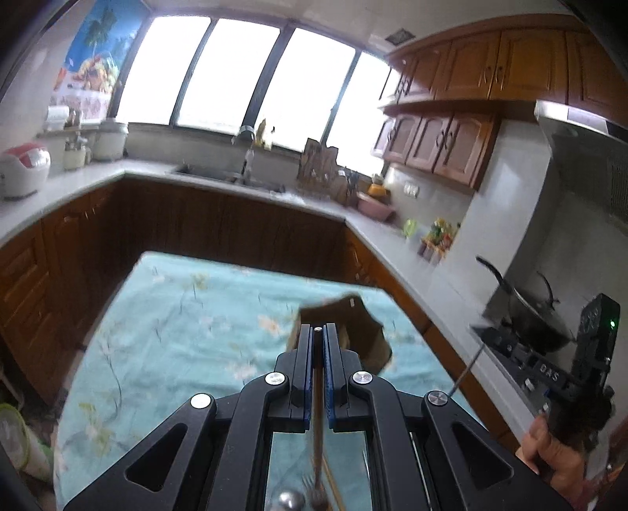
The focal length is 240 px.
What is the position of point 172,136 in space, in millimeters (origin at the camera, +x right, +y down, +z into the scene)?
(-1134, -1053, 1467)

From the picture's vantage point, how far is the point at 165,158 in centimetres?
152.6

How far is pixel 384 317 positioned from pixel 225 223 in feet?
3.70

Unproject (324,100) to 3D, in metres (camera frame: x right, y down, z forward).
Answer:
(0.065, -1.427, 1.700)

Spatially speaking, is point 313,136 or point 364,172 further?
point 364,172

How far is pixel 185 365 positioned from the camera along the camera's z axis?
1.168ft

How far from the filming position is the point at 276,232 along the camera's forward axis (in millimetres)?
1525

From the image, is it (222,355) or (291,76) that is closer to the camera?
(222,355)

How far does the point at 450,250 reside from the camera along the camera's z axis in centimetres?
116.4

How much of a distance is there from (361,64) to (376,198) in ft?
4.18

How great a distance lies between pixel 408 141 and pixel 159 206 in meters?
1.72

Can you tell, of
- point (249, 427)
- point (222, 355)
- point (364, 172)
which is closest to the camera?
point (249, 427)

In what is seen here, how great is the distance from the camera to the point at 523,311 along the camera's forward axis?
2.036ft

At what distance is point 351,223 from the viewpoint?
148.5cm

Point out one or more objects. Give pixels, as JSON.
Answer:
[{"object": "wooden handle", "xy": [317, 452]}]

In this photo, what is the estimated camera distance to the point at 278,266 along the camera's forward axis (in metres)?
1.66

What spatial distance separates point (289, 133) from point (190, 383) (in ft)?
6.51

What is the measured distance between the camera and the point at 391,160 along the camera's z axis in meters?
1.68
